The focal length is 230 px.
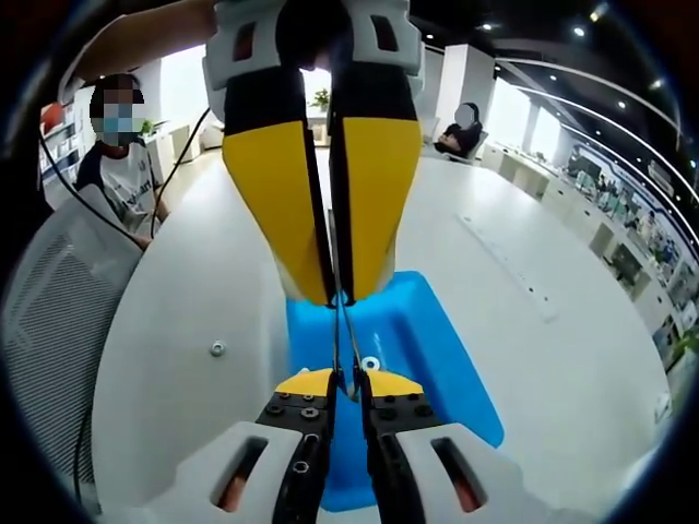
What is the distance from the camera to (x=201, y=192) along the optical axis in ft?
1.385

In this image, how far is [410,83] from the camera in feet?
0.177

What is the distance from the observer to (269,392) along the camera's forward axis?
159mm

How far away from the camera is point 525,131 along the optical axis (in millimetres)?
2880

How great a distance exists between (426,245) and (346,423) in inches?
10.67

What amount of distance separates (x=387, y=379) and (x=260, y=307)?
0.563ft

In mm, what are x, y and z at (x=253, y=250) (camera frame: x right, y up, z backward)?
(-132, 22, -290)

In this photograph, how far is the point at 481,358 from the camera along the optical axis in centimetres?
19.7

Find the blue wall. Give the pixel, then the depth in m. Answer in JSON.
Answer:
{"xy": [426, 328], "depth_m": 0.191}

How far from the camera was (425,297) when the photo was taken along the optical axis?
19.5cm

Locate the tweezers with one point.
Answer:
[336, 341]

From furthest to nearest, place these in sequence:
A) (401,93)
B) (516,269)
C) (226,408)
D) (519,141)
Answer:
1. (519,141)
2. (516,269)
3. (226,408)
4. (401,93)

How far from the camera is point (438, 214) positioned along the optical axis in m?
0.424

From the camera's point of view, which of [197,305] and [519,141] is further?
[519,141]

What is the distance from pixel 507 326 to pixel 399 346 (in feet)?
0.484

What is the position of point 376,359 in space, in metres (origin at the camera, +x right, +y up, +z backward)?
(0.021, -0.080, -0.188)

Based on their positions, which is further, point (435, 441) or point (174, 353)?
point (174, 353)

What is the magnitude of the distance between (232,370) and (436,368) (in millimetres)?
176

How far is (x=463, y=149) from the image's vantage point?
178.3cm
